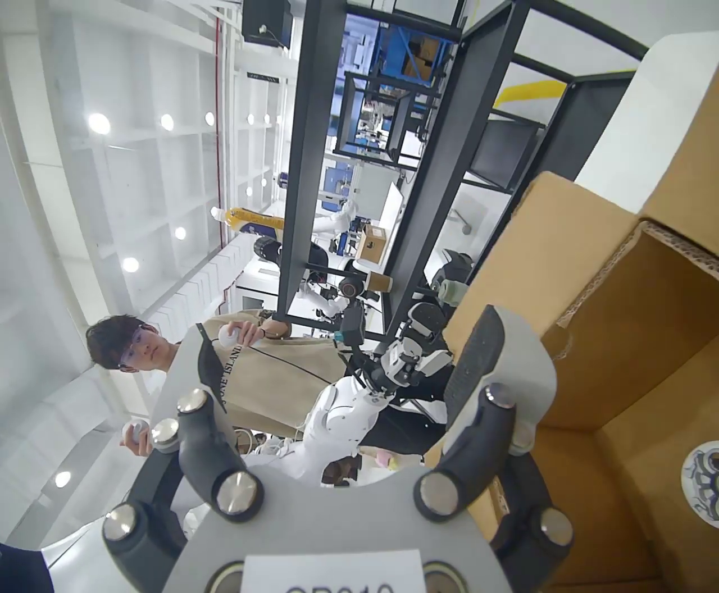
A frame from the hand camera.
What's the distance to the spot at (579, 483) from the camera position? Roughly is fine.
10 in
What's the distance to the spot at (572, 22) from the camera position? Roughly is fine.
16 in
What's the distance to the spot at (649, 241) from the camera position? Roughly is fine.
6 in
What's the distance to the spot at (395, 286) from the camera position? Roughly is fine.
33 in
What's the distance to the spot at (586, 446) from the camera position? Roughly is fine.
11 in
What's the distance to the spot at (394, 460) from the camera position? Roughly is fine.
44 in
